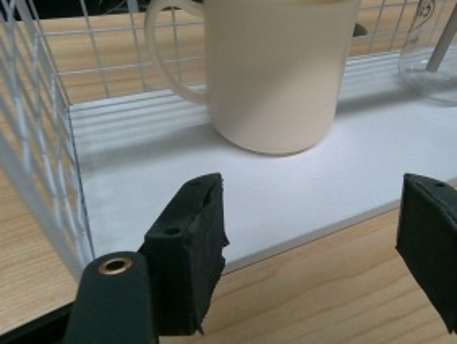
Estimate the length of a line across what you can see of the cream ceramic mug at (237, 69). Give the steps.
Physical span: about 10.3 cm
Endpoints: (158, 69), (342, 69)
Span in the image = 342 - 158 = 184 px
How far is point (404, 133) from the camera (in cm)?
25.0
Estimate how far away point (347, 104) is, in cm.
26.7
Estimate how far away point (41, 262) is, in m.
0.173
